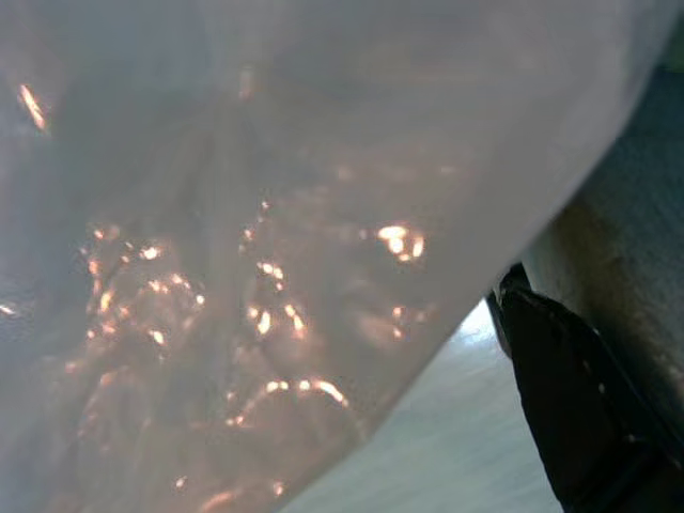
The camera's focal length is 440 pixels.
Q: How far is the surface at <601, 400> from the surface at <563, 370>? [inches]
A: 0.4 inches or so.
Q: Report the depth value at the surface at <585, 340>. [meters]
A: The camera is 0.078 meters from the surface at <585, 340>.
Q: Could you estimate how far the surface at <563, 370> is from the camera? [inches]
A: Roughly 3.1 inches.
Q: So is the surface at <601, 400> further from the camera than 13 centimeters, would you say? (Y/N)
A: N
